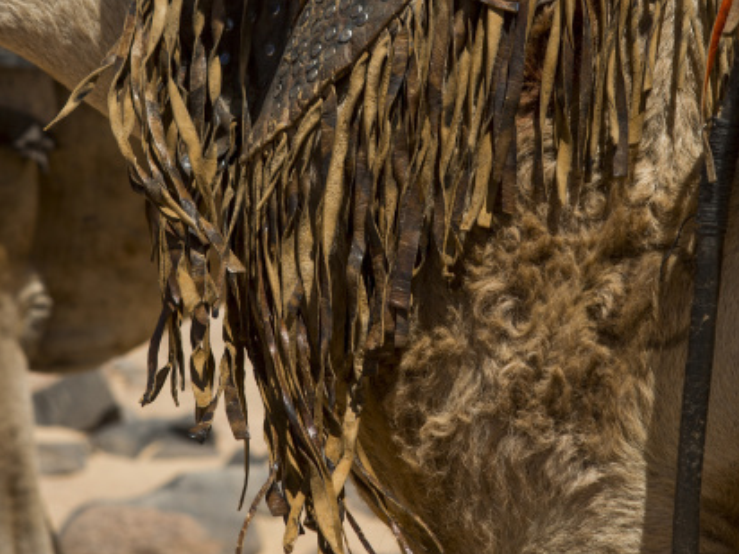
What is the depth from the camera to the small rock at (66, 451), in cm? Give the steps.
Edge pixels: (35, 449), (92, 449)
True span parallel to the image plane ≈ 27.4 cm
Span in the image = 92 - 35 = 57 px
Focal length ≈ 1340 px
Depth = focal length × true span / span in the image = 1340 × 27.4 / 57 = 644.1 cm
